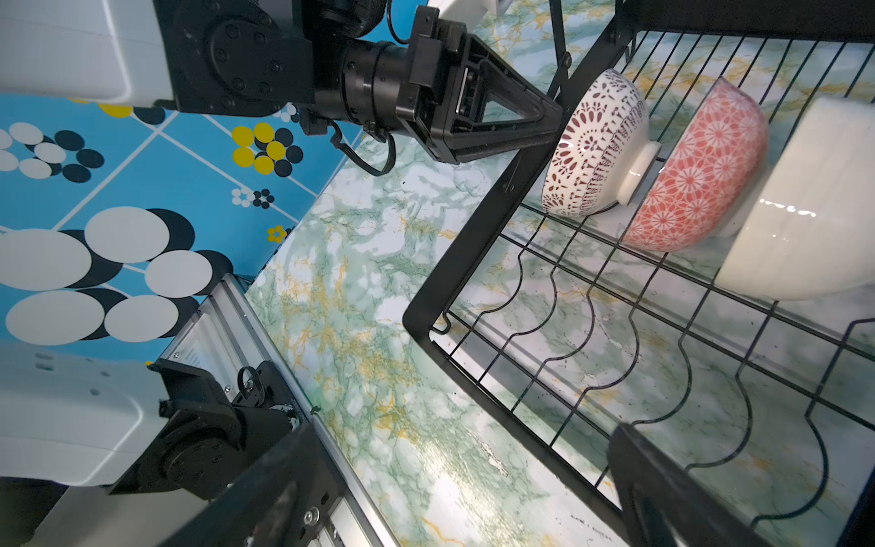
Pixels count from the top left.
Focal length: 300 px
To place the dish rack at pixel <588, 335> at the red-brown patterned bowl at pixel <718, 154>, would a person move it down or up in the picture?
(A) down
(B) up
(B)

Based on this photo, does the end effector appear right of the dish rack at pixel <588, 335>?
(A) Yes
(B) No
(B)

Does the red-brown patterned bowl at pixel <718, 154> appear to the left of the jaws?
(A) No
(B) Yes
(A)

